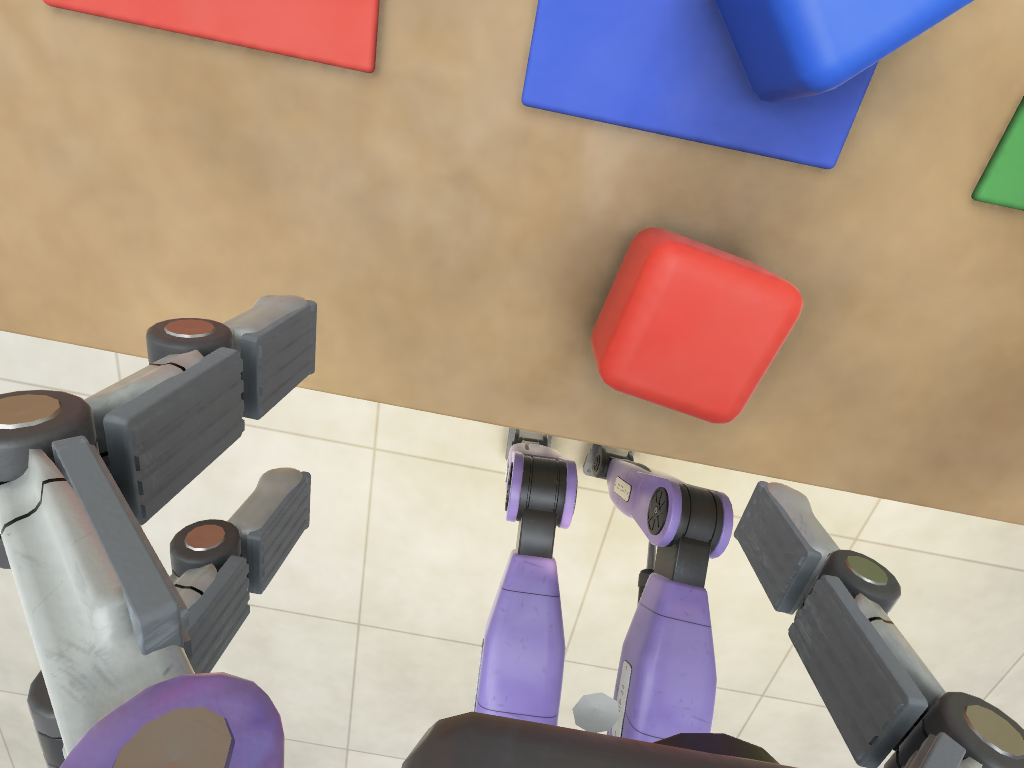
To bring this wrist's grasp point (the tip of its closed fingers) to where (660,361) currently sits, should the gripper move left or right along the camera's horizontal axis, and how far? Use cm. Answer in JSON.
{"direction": "right", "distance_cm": 4.1}

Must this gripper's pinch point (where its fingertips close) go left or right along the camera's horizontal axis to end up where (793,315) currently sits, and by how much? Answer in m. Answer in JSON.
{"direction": "right", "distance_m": 0.080}

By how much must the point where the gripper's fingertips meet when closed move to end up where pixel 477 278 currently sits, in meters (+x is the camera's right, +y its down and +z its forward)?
(-0.019, -0.065, 0.050)

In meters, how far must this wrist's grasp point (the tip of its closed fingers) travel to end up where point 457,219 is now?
0.098

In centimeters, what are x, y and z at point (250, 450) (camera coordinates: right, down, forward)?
(-63.6, 16.2, 126.4)

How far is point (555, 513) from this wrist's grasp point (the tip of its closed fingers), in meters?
0.554

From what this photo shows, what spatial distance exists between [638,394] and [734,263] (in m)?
0.050

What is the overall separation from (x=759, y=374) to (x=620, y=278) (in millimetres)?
56

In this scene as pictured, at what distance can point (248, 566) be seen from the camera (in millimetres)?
125

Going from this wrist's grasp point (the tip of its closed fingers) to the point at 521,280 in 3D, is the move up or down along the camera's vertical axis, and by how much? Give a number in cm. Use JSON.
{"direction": "up", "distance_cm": 6.4}

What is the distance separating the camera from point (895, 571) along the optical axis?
1.315m

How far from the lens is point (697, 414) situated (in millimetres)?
174

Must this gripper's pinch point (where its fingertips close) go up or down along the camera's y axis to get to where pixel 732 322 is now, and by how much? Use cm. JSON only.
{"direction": "up", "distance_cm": 4.3}

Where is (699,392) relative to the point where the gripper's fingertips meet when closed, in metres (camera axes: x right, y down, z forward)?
(0.055, -0.021, 0.016)

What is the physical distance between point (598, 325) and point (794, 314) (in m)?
0.064

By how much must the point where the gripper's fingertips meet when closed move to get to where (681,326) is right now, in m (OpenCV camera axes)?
(0.046, -0.041, 0.008)

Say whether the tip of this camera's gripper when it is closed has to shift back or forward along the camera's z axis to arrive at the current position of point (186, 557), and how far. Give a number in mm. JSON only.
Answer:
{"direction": "back", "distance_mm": 33}

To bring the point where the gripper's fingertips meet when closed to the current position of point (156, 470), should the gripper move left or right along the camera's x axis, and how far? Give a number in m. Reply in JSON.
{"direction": "left", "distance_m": 0.063}

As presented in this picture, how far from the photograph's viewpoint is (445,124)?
0.593ft

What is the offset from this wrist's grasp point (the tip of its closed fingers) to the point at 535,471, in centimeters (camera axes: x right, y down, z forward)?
(2.5, 9.3, 54.0)
